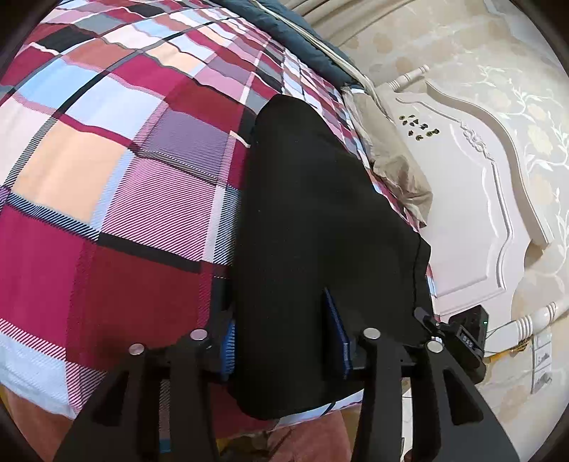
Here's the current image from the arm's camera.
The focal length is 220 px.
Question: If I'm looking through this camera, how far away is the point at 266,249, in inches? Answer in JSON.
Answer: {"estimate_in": 4.4}

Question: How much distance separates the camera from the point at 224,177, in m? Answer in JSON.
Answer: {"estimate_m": 0.151}

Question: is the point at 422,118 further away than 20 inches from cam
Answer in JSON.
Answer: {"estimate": true}

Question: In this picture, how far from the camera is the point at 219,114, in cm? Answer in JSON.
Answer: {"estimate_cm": 17.3}

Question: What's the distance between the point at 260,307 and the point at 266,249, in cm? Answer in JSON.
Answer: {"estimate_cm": 3.1}

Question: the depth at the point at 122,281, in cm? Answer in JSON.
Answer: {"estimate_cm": 8.1}

